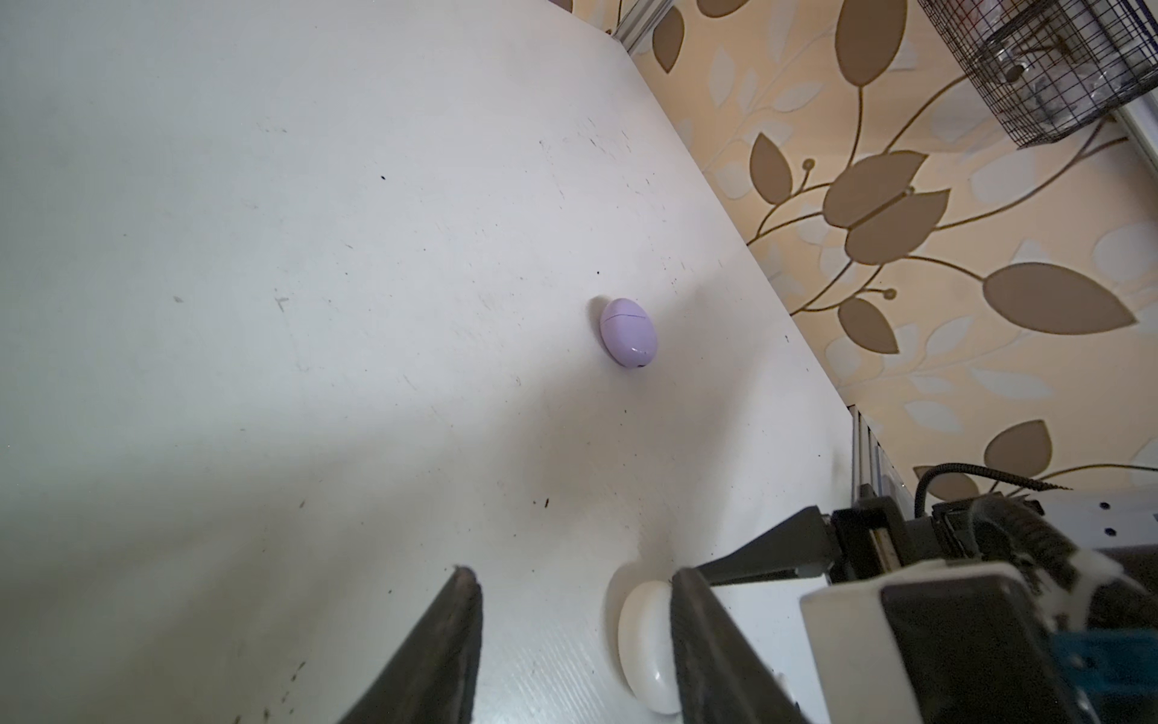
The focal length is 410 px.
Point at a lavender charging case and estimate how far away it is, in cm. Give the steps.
Position in the image: (625, 323)
Edges: (612, 301), (644, 365)
Span in the image = √((644 − 612)² + (365 − 301)²) = 72 px
Real span ≈ 4.8 cm
Distance from the camera = focal length × real span / span in the image = 410 × 4.8 / 72 = 27.3 cm
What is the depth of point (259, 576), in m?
0.120
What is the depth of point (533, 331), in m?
0.242
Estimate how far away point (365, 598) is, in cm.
13.5
